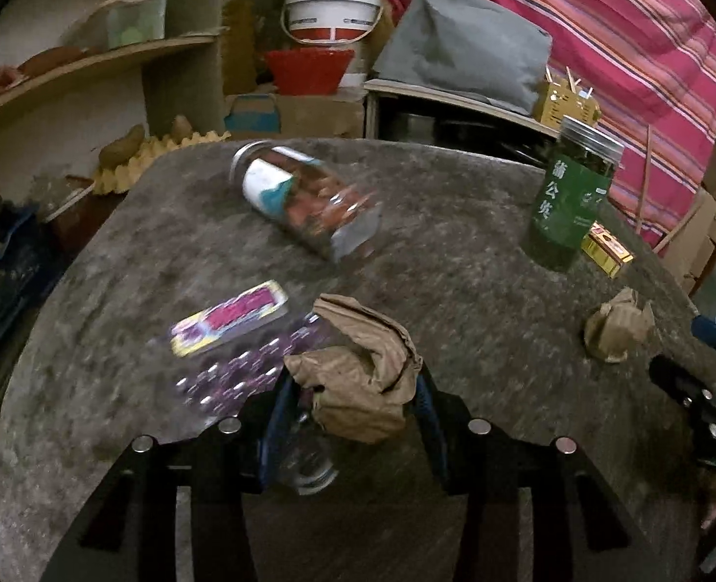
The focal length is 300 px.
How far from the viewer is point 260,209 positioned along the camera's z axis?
0.745 feet

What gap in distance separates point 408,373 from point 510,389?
0.085m

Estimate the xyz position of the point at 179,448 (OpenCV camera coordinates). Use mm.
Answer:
(-50, 44, 66)

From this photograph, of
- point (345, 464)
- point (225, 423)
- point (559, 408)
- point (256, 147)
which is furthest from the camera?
point (256, 147)

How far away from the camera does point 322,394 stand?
0.311 ft

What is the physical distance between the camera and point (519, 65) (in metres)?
0.555

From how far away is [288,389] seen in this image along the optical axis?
9.7 centimetres

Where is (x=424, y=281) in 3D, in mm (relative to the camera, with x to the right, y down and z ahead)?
(45, -7, 204)

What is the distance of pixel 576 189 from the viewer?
0.587ft

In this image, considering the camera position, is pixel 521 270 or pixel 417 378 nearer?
pixel 417 378

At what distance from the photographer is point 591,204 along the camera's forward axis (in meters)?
0.180

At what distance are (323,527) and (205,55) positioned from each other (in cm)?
82.7

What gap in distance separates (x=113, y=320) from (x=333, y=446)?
6.37 inches

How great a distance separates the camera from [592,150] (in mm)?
156

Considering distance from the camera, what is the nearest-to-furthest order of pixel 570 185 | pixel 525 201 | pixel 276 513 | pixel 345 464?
pixel 276 513, pixel 345 464, pixel 570 185, pixel 525 201

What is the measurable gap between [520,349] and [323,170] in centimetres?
17.9

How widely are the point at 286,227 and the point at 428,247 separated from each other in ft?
0.358

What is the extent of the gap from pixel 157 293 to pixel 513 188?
39.6 cm

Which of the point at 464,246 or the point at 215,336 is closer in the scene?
the point at 215,336

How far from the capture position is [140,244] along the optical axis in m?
0.207

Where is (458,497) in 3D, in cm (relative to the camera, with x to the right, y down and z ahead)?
(4.5, 9.0, 10.4)

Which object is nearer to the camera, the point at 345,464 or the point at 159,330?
the point at 345,464

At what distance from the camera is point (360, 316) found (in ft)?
0.368
